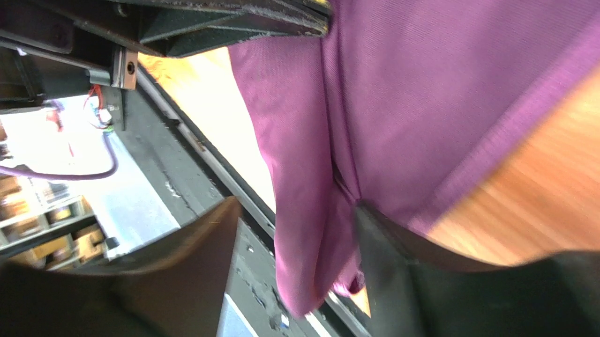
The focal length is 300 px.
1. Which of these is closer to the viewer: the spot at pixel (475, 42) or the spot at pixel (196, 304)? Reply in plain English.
The spot at pixel (196, 304) is the nearer one.
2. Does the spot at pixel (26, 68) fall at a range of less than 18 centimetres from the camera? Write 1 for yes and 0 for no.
0
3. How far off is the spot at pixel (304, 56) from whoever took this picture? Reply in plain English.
Roughly 14.3 centimetres from the viewpoint.
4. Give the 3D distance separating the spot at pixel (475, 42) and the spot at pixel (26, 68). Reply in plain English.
About 45.4 centimetres, straight-line.
